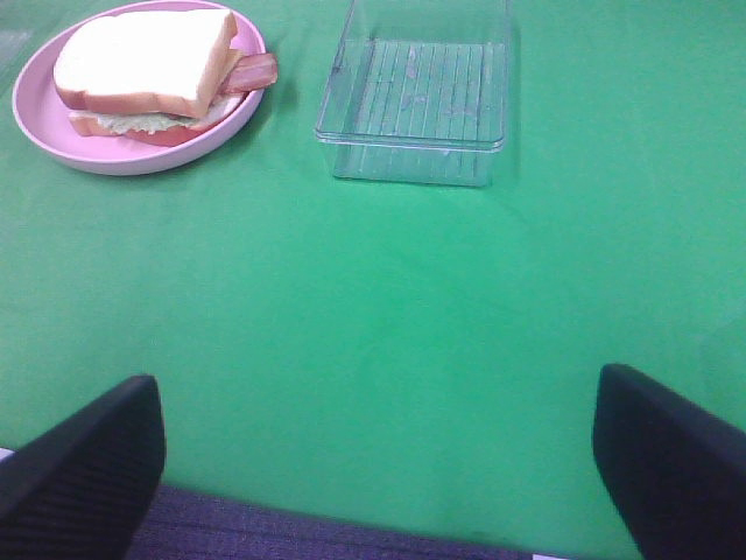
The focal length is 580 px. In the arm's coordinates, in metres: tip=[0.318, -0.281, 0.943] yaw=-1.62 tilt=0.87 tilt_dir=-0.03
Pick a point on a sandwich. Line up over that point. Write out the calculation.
Sandwich: at (154, 76)
Spot straight below the gripper: (375, 514)
Error right in the picture ≈ -0.159 m
Error up in the picture ≈ 0.299 m
Picture right, in the arm's axes = (cos(yaw), sin(yaw)) = (cos(-1.62), sin(-1.62)) = (-0.049, -0.999)
Picture up, in the arm's axes = (-sin(yaw), cos(yaw)) = (0.999, -0.049)
Move = error right × picture right + error up × picture up = -0.159 × (-0.049, -0.999) + 0.299 × (0.999, -0.049) = (0.306, 0.144) m
Target = tip + move = (0.318, -0.281) + (0.306, 0.144) = (0.624, -0.137) m
Length of the move = √(0.306² + 0.144²) = 0.338 m
Lined up before moving (within 0.02 m)? 0.338 ≥ 0.02, so no
